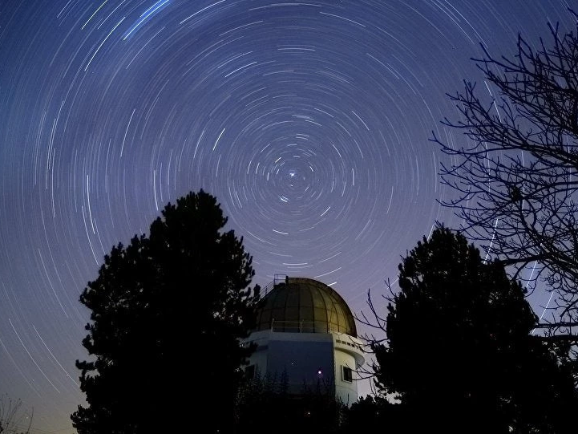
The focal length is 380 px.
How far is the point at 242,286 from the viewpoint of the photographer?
501 inches

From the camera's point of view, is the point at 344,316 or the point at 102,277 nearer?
the point at 102,277

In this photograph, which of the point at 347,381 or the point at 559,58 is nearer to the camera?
the point at 559,58

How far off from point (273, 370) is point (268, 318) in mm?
3790

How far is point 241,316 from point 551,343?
9.35m

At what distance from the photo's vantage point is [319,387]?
1872 centimetres

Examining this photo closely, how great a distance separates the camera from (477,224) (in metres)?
3.79

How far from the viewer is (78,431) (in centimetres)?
1056

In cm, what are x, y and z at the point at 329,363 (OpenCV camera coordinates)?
(222, 800, 2040)

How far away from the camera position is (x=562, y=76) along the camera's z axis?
10.9 feet

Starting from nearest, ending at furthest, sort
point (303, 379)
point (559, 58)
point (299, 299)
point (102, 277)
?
point (559, 58) → point (102, 277) → point (303, 379) → point (299, 299)

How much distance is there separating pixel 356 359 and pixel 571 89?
2182cm

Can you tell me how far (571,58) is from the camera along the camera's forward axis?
10.9 feet

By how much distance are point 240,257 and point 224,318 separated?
222cm

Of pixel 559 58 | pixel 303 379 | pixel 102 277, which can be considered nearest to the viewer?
pixel 559 58

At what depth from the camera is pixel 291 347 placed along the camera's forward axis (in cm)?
2084

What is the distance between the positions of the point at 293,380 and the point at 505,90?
19245 millimetres

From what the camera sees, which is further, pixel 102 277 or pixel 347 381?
pixel 347 381

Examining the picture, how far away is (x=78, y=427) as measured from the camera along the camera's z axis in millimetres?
10538

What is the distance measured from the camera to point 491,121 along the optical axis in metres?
3.59

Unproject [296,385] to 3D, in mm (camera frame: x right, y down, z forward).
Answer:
(376, 8832, 19678)

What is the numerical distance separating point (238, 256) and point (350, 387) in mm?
12465

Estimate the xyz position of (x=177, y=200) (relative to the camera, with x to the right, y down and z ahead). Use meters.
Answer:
(-4.22, -0.60, 14.38)
